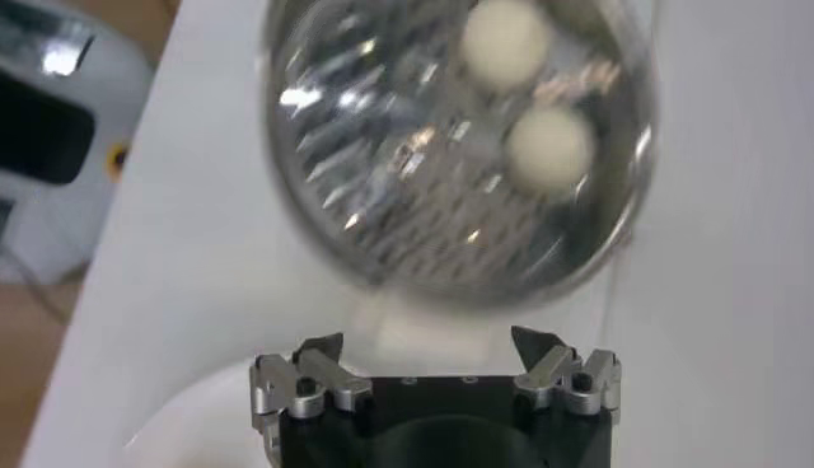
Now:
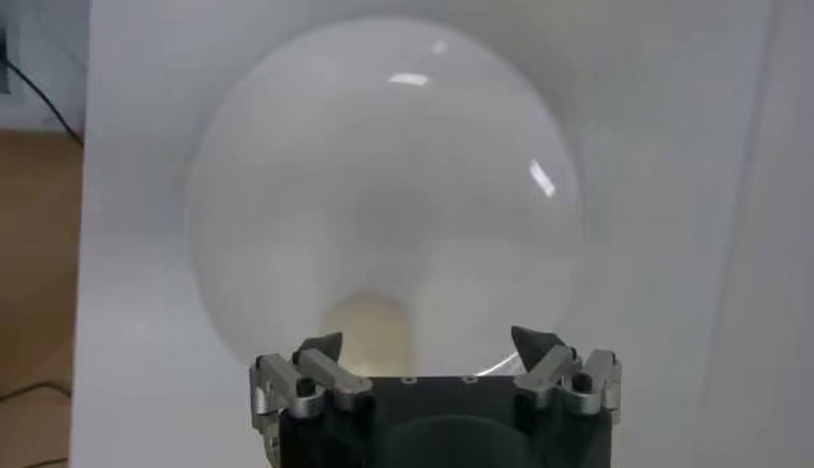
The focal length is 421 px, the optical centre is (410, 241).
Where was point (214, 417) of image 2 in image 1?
out of view
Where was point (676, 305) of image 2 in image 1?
out of view
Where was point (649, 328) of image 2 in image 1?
out of view
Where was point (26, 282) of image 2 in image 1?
out of view
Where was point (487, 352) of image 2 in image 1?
out of view
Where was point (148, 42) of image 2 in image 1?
[104, 353]
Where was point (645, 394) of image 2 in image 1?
out of view
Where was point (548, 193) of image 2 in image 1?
out of view
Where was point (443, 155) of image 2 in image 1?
hidden
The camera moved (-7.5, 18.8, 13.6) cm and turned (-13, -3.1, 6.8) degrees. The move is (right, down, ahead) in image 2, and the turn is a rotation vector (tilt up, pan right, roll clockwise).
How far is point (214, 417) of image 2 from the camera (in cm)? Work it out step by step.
Match in image 1: out of view, so can't triangulate
Depth: about 33.3 cm
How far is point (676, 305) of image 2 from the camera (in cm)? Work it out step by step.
Match in image 1: out of view, so can't triangulate
Depth: about 42.4 cm
